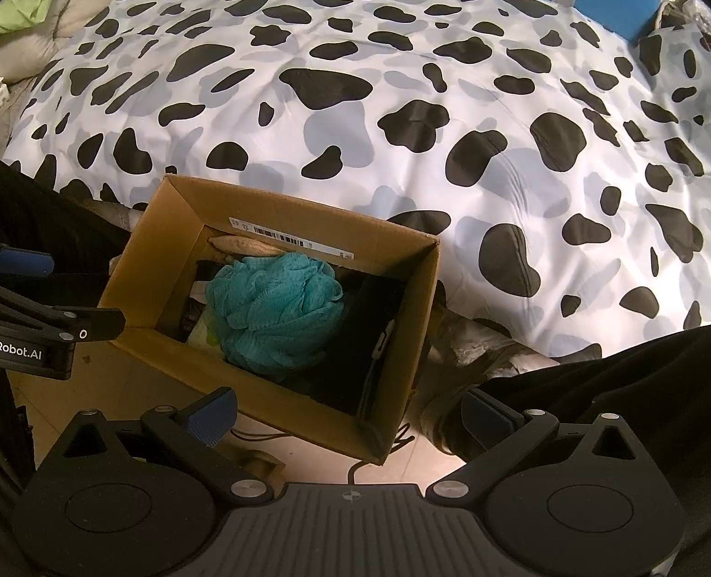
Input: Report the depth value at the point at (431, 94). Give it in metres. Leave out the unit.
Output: 0.327
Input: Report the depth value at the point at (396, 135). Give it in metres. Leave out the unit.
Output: 0.308
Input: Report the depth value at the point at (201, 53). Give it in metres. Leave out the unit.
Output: 0.358
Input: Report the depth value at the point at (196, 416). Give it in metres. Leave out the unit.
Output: 0.090
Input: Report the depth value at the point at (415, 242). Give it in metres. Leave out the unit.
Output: 0.260
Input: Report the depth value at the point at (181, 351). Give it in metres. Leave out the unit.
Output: 0.279
